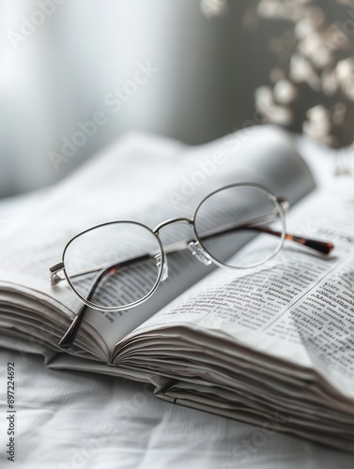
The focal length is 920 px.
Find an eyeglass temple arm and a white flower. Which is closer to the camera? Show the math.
Eyeglass temple arm: at (269, 231), depth ≈ 55.4 cm
White flower: at (318, 124), depth ≈ 74.6 cm
Comparison: 55.4 < 74.6
Closer: eyeglass temple arm
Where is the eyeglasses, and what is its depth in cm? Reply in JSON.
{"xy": [143, 253], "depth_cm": 52.5}
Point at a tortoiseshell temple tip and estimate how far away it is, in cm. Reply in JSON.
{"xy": [319, 246], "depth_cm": 51.8}
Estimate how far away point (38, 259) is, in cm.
51.2
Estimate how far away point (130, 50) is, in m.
0.97
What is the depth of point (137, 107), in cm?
101.9
